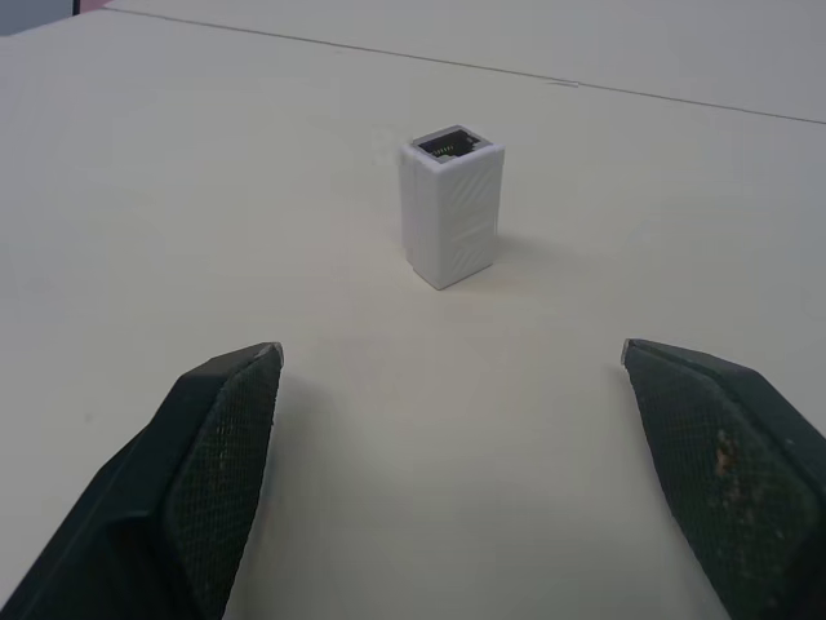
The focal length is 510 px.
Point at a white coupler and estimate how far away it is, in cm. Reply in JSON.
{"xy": [451, 207], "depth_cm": 11.4}
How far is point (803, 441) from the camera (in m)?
0.060
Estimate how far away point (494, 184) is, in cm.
11.8
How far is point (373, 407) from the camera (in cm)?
10.4
